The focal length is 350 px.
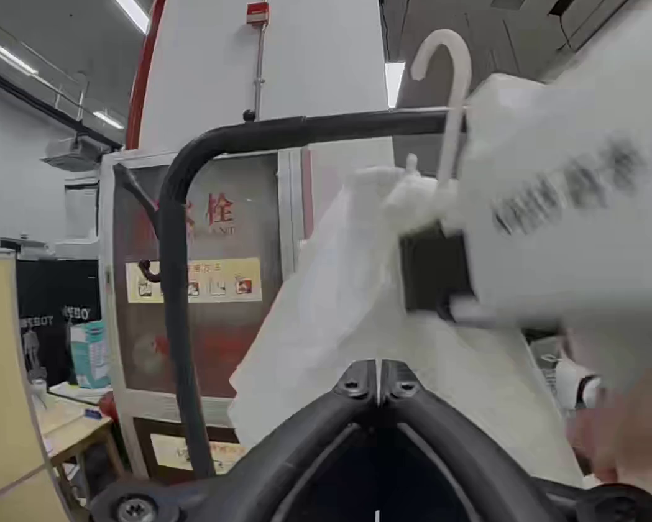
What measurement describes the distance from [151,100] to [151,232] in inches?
25.45

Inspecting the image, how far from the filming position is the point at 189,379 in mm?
288

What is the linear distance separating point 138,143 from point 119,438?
1267 mm

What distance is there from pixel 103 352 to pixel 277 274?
1330 mm

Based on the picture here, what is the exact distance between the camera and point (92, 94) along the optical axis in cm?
541.1

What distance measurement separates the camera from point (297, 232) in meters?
0.981

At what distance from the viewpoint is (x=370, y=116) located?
10.16 inches

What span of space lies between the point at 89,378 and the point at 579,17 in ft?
20.862

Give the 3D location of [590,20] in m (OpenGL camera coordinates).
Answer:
(3.519, 3.197, -3.062)

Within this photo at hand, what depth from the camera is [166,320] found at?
28.7 cm

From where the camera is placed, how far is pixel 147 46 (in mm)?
1427

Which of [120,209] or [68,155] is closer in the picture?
[120,209]

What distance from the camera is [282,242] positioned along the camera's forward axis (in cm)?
98.5

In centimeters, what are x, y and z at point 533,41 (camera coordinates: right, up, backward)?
(315.0, 334.2, -406.7)

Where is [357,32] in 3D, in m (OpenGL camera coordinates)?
(0.100, 0.896, -1.190)

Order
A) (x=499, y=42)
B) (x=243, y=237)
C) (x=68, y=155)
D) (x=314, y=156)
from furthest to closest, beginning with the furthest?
(x=68, y=155)
(x=499, y=42)
(x=314, y=156)
(x=243, y=237)

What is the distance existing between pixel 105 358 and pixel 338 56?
1846 mm

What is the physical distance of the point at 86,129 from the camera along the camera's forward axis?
5162 mm

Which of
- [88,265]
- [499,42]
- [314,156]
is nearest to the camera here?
[314,156]

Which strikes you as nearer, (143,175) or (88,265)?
(143,175)

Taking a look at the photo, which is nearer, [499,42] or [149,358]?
[149,358]

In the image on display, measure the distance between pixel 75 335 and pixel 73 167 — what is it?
5.964 m

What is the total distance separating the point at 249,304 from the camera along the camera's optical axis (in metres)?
0.993
